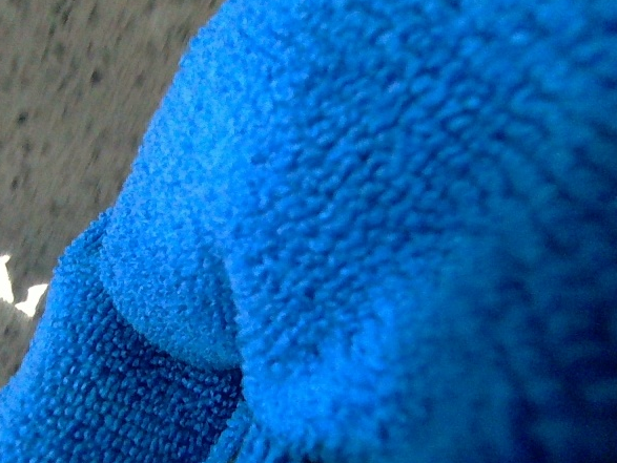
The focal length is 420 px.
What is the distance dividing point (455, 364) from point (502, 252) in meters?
0.021

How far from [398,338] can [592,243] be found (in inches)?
1.37

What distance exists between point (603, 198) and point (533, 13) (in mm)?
33

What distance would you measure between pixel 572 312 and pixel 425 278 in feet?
0.077

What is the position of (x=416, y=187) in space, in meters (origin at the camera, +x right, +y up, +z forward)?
(0.020, 0.008, 0.076)

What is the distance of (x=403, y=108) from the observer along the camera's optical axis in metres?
0.076

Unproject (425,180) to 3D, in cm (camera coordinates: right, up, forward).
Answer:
(2.1, 0.9, 7.6)

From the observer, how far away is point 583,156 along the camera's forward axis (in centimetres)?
6.7

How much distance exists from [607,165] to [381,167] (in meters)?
0.035

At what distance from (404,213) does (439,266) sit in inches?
0.46

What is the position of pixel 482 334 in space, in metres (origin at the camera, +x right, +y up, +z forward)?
(0.030, -0.018, 0.073)

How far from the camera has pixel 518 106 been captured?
7.2cm

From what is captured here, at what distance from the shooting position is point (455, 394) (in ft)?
0.236

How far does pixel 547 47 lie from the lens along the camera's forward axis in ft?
0.228

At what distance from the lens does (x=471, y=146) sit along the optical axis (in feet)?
0.246

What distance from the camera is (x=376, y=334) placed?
0.077 metres

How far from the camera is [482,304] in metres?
0.073

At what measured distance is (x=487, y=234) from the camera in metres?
0.074
